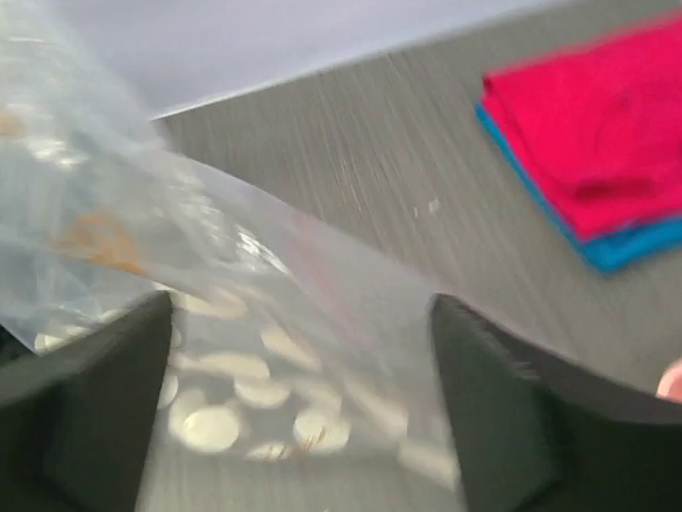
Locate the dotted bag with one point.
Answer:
[268, 341]

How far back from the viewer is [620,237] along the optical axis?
42.5cm

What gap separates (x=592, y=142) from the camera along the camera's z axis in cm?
47.1

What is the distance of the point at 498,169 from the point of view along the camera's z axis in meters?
0.511

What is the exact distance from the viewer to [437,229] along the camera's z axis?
48.2cm

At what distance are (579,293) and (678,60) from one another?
256 mm

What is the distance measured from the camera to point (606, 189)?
435mm

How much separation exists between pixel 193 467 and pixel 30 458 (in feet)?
1.145

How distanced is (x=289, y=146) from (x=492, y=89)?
21.5cm

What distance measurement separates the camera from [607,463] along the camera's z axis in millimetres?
65

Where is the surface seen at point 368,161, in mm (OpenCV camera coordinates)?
(27, -96, 541)

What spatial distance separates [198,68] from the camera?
2.191 ft

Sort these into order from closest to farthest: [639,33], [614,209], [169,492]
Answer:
[169,492]
[614,209]
[639,33]

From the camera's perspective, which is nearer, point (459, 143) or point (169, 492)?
point (169, 492)

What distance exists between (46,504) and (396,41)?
71.8 centimetres

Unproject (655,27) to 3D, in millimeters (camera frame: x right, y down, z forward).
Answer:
(309, -225, 533)

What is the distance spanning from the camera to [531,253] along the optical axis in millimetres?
455

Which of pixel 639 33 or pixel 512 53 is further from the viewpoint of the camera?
pixel 512 53
